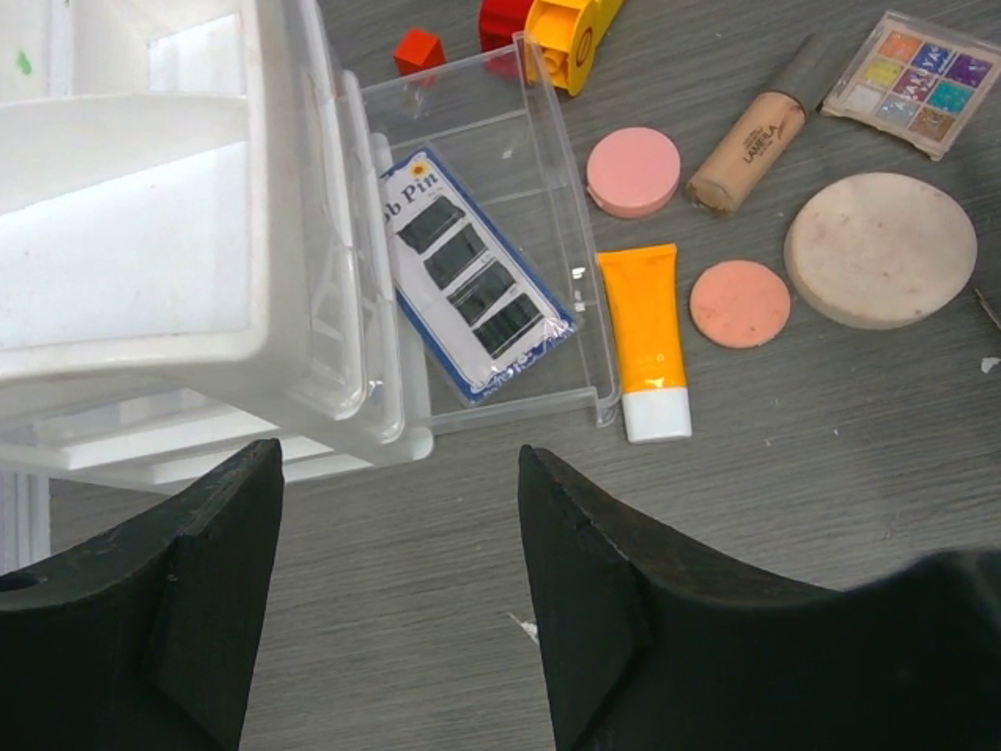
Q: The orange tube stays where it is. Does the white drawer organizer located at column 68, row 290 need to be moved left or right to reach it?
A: right
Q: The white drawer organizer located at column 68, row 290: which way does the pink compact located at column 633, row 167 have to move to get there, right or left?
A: left
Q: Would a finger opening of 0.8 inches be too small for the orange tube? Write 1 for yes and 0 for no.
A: 1
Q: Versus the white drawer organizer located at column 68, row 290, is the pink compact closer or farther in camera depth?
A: farther
